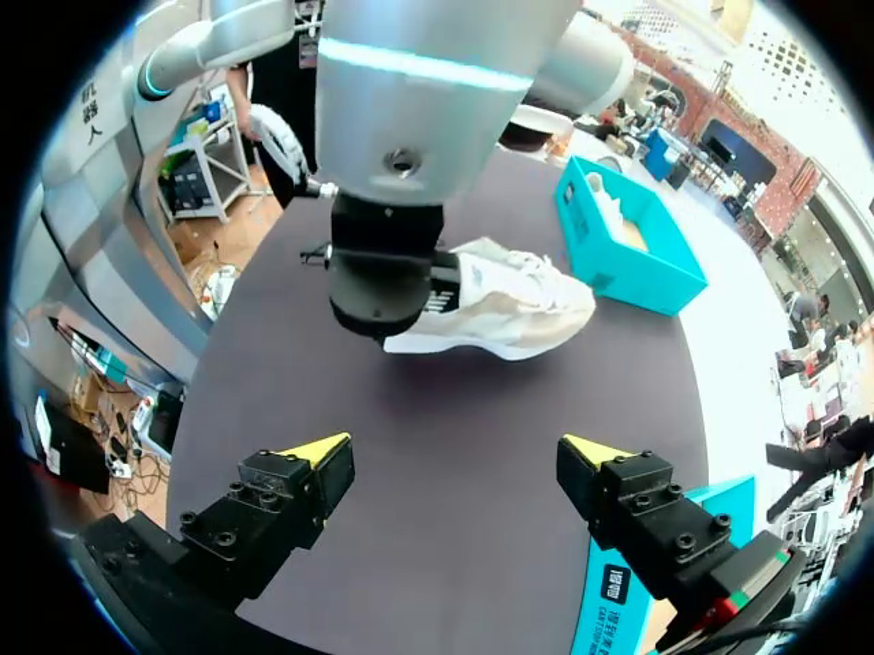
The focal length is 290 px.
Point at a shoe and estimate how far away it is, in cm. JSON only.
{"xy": [520, 307], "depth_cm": 29.6}
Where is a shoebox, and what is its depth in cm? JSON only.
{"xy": [660, 276], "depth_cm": 46.0}
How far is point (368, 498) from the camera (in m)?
0.301
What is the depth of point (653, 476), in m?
0.061
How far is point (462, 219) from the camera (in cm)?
57.7
